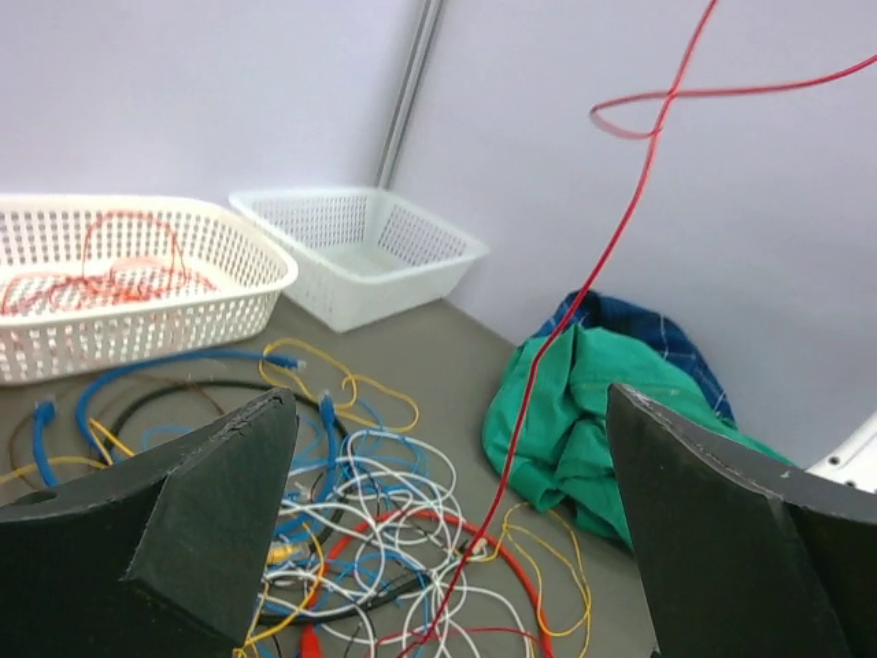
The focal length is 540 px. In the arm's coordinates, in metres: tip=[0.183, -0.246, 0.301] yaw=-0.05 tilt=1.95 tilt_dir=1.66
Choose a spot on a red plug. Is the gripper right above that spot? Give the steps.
Red plug: pixel (309, 638)
Spot straight below the gripper: below the picture
Gap right in the picture ≈ -0.010 m
Gap up in the picture ≈ 0.097 m
Picture right, in the arm's axes = (cos(yaw), sin(yaw)) = (cos(-0.05), sin(-0.05)) = (0.999, -0.050)
Picture up, in the arm's axes = (-sin(yaw), cos(yaw)) = (0.050, 0.999)
Move = gap right · picture right + gap up · picture up = -0.010 · (0.999, -0.050) + 0.097 · (0.050, 0.999) = (-0.005, 0.097) m
Goal = tip + move = (0.183, -0.246) + (-0.005, 0.097) = (0.178, -0.149) m
Length of the move = √((-0.005)² + 0.097²) = 0.097 m
Lined up (within 0.02 m)? 0.097 ≥ 0.02, so no
